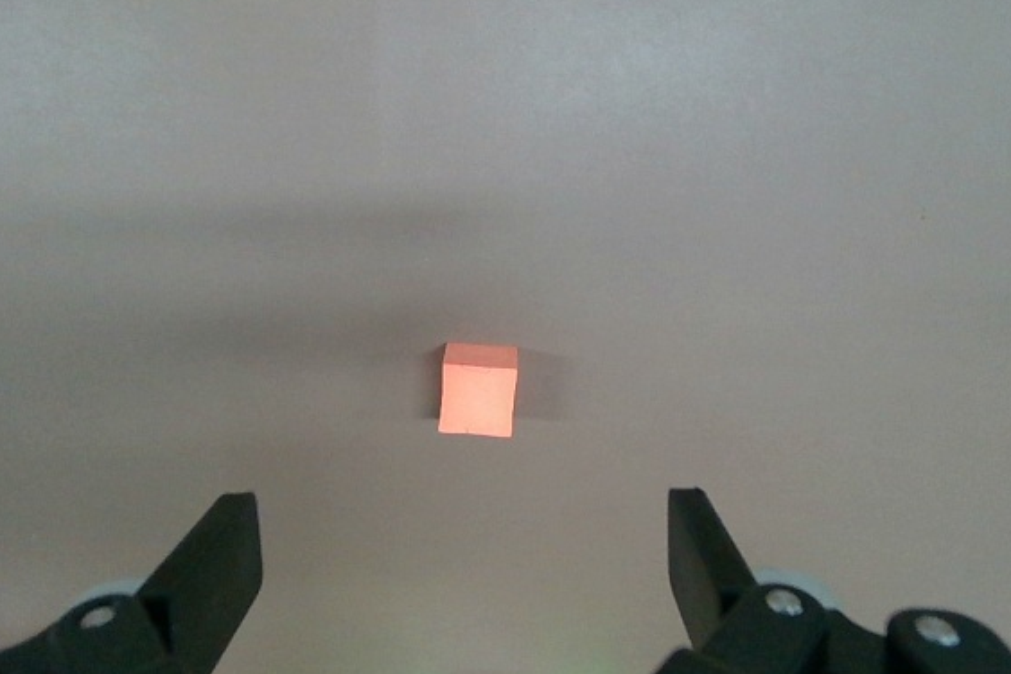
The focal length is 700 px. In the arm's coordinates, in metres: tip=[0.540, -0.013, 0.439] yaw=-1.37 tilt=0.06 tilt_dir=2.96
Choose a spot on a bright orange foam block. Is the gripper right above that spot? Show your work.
Bright orange foam block: pixel (480, 372)
Where the gripper would land: (504, 228)
Error right in the picture ≈ -0.022 m
Error up in the picture ≈ -0.112 m
Picture right, in the arm's axes = (cos(yaw), sin(yaw)) = (cos(-1.37), sin(-1.37)) = (0.199, -0.980)
Picture up, in the arm's axes = (-sin(yaw), cos(yaw)) = (0.980, 0.199)
Move = error right * picture right + error up * picture up = -0.022 * (0.199, -0.980) + (-0.112) * (0.980, 0.199) = (-0.114, -0.001) m
Goal = tip + move = (0.540, -0.013) + (-0.114, -0.001) = (0.426, -0.014) m
Distance to move = sqrt((-0.114)^2 + (-0.001)^2) = 0.114 m
Lined up (within 0.02 m)? 0.114 >= 0.02, so no
